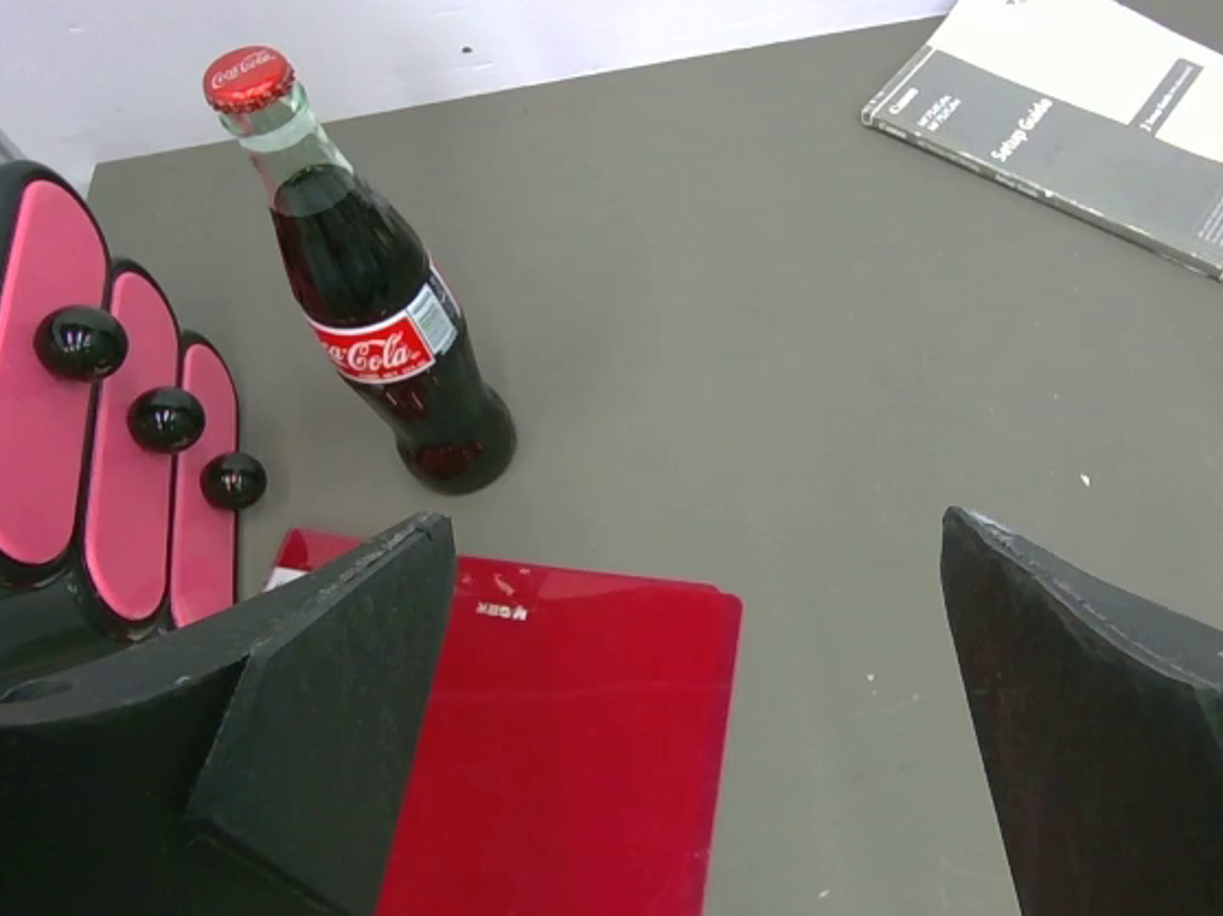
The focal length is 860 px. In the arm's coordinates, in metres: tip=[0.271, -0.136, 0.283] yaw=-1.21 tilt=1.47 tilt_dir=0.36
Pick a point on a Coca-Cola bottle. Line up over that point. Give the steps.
Coca-Cola bottle: pixel (386, 321)
Going straight down, the gripper lands at: (729, 814)
Offset right in the picture ~ -0.130 m
Offset up in the picture ~ 0.156 m
Picture right, in the arm's axes = (cos(yaw), sin(yaw)) = (cos(-1.21), sin(-1.21)) = (0.353, -0.936)
Picture up, in the arm's axes = (-sin(yaw), cos(yaw)) = (0.936, 0.353)
Move = offset right * picture right + offset up * picture up = -0.130 * (0.353, -0.936) + 0.156 * (0.936, 0.353) = (0.100, 0.177) m
Goal = tip + move = (0.271, -0.136) + (0.100, 0.177) = (0.371, 0.041) m
Length of the move = sqrt(0.100**2 + 0.177**2) = 0.203 m
Lined up before moving (within 0.02 m)? 0.203 >= 0.02, so no
